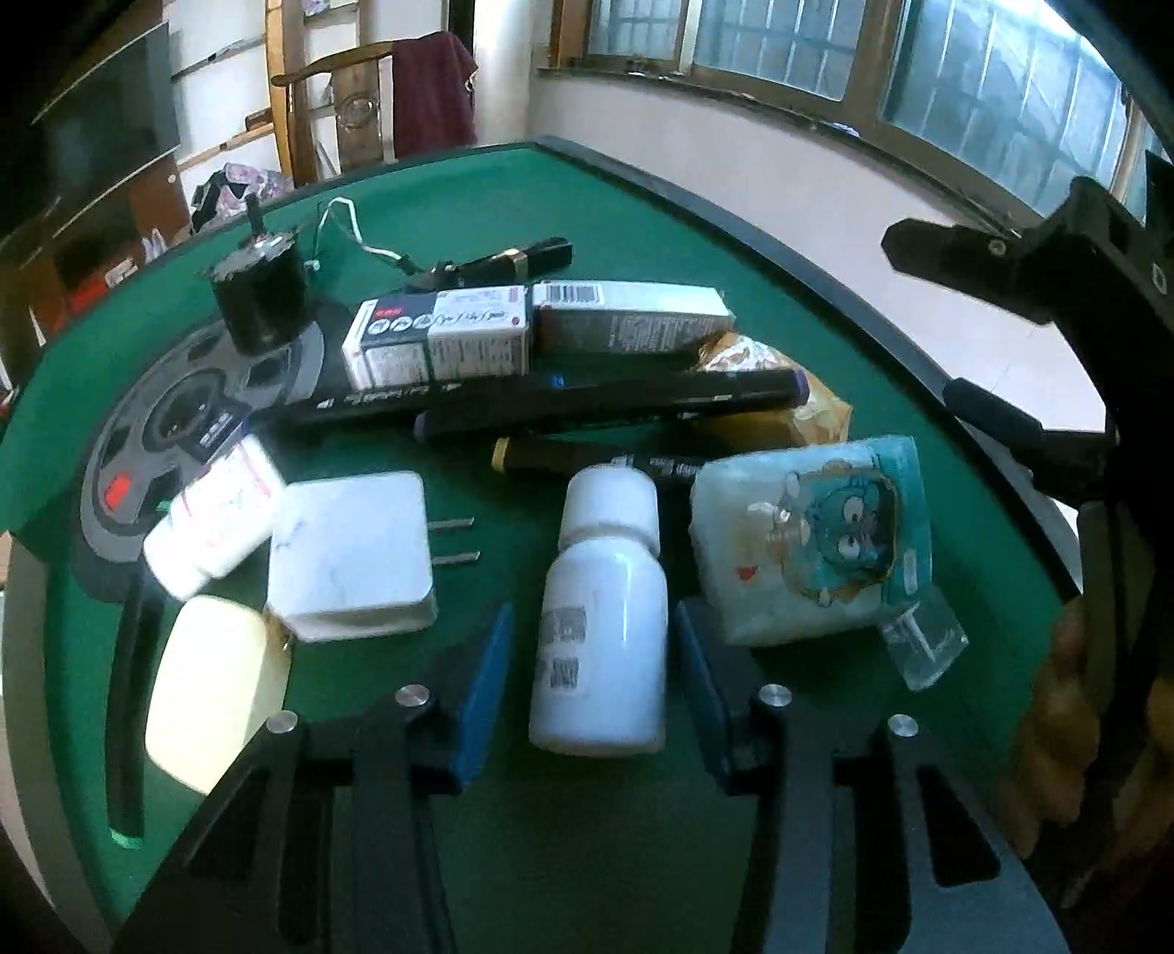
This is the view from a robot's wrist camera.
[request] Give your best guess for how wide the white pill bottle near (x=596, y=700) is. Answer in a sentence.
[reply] The real-world width of the white pill bottle near (x=596, y=700) is close to 3.1 cm.
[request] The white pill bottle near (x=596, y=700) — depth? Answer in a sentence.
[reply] Judging by eye, the white pill bottle near (x=596, y=700) is 9.3 cm from the camera.
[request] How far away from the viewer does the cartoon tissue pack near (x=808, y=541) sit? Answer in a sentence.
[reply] The camera is separated from the cartoon tissue pack near (x=808, y=541) by 11.6 cm.
